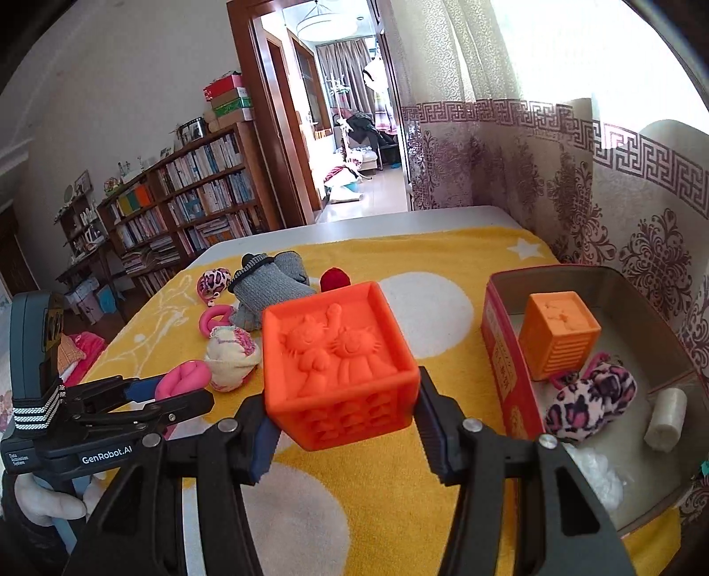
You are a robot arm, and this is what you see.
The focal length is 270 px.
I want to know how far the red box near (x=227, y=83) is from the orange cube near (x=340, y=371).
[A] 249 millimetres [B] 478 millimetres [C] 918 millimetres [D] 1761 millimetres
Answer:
[D]
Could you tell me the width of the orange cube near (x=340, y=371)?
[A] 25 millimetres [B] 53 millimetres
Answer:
[B]
